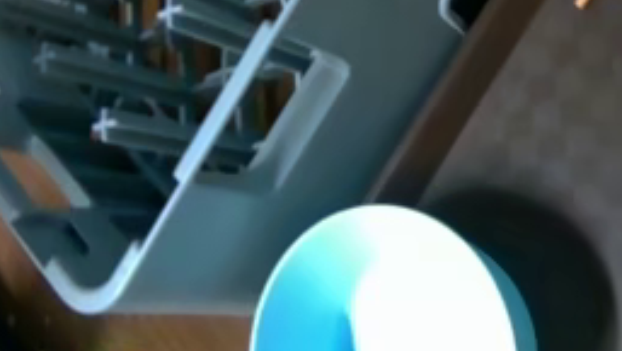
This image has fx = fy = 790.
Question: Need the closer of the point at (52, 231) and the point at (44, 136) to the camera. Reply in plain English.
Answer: The point at (52, 231), it seems.

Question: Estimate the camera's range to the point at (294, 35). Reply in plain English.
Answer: It's roughly 27.8 cm from the lens.

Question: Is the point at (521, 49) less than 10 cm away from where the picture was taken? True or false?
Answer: false

